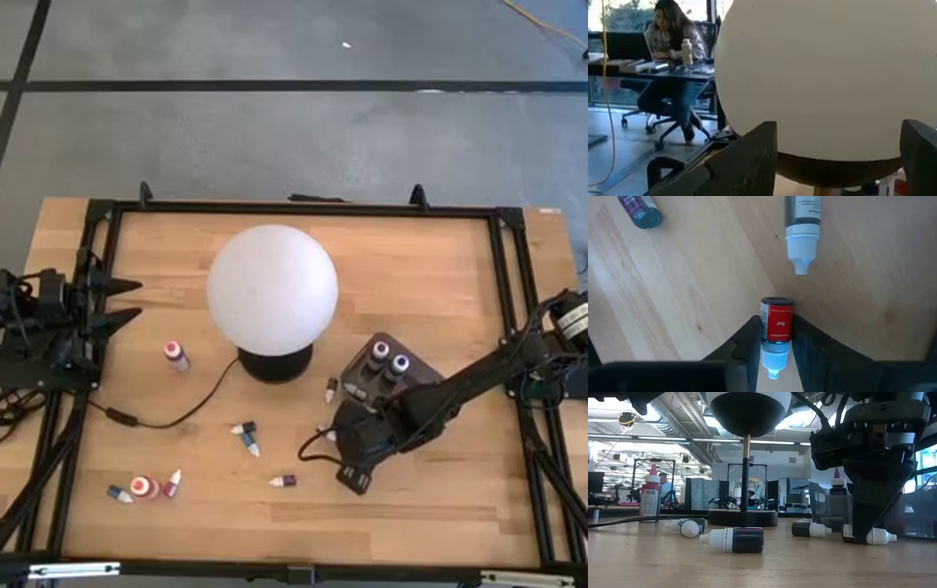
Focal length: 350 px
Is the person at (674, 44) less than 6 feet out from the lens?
nope
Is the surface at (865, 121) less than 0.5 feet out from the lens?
nope
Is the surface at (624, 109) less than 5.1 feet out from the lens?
nope
